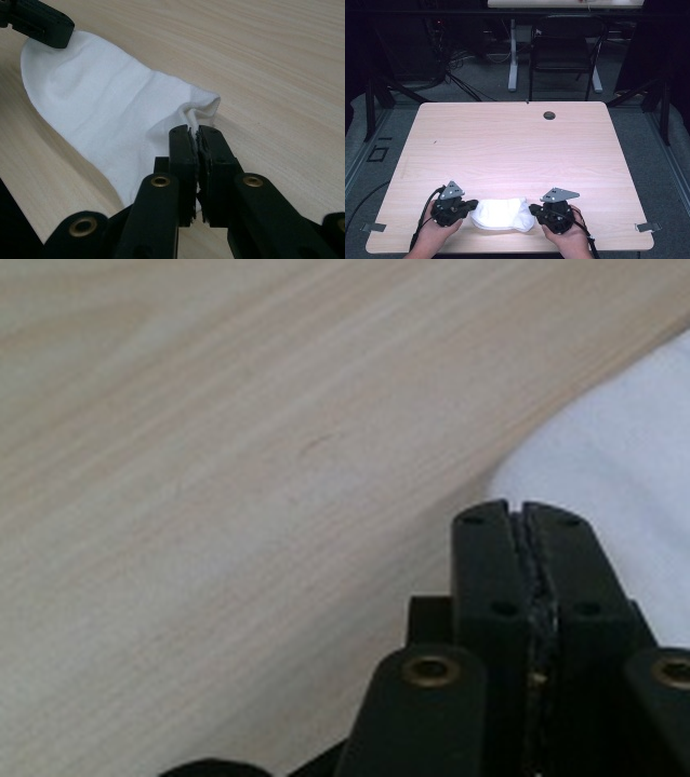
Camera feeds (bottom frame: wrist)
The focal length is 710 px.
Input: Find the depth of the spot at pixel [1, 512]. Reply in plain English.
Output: Judging by eye, the spot at pixel [1, 512] is 6.4in from the camera.
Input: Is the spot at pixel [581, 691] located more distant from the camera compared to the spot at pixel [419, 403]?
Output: no
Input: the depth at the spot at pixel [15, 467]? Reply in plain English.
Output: Measured from the camera, the spot at pixel [15, 467] is 6.5in away.
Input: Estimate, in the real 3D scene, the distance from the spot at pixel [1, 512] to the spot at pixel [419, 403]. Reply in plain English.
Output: Going straight from the spot at pixel [1, 512] to the spot at pixel [419, 403] covers 3.7in.
